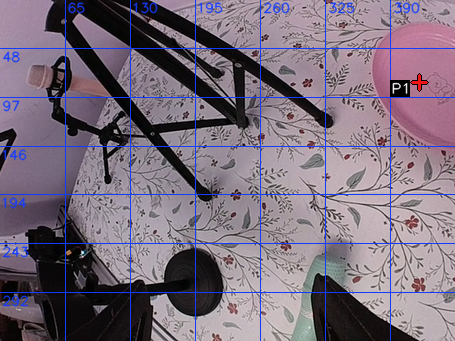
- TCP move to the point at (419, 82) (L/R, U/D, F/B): Right 256 mm, then up 91 mm, then forward 203 mm
